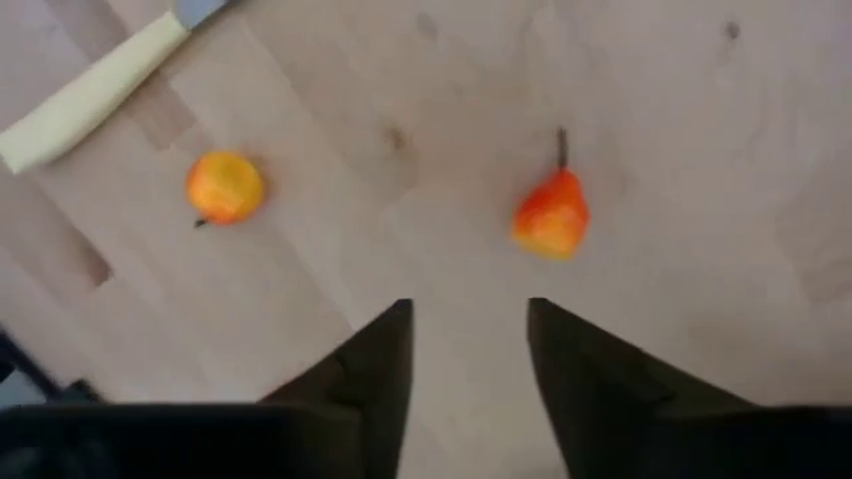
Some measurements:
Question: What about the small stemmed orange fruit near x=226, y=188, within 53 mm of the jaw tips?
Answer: no

